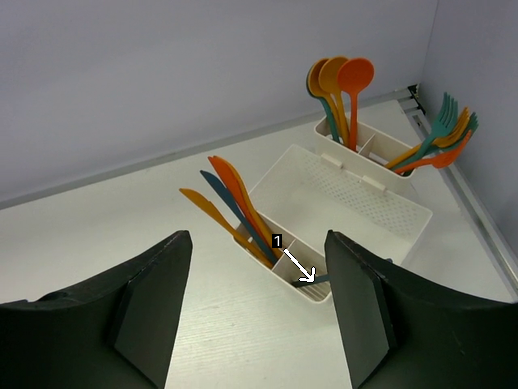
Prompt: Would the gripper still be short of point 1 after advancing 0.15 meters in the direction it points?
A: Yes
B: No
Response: B

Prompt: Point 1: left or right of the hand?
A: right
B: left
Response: A

